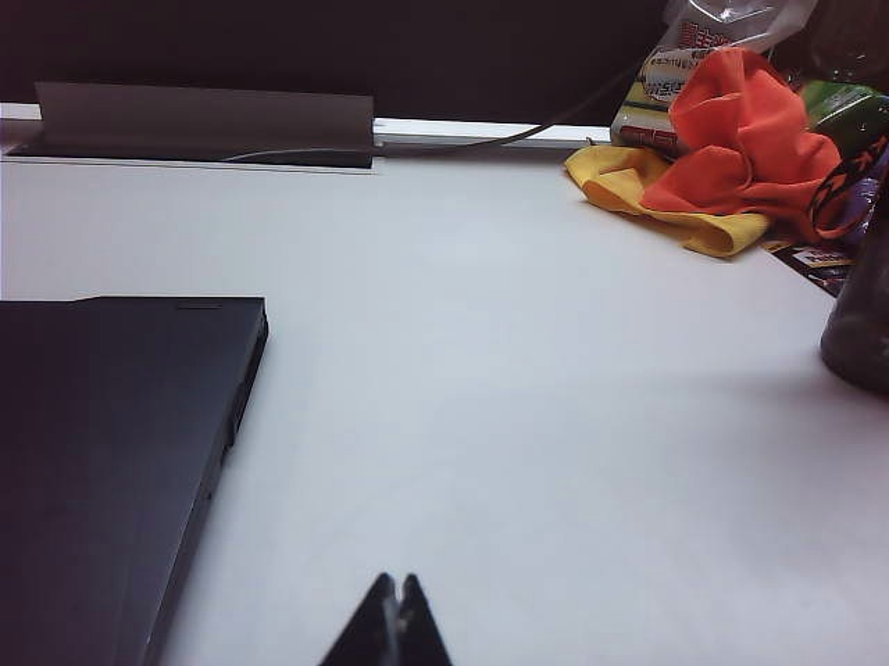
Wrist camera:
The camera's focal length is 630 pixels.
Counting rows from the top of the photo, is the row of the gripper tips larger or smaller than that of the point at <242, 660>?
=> The row number is smaller for the gripper tips.
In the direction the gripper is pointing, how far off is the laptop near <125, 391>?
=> The gripper's remaining advance to be level with the laptop near <125, 391> is 7.0 inches.
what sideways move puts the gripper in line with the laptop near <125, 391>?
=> The lateral offset of the laptop near <125, 391> from the gripper fingertips is 5.9 inches left.
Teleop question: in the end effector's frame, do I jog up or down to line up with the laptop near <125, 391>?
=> To aim directly at the laptop near <125, 391>, the end effector must shift, in its own frame, down.
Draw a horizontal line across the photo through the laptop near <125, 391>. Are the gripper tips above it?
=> No.
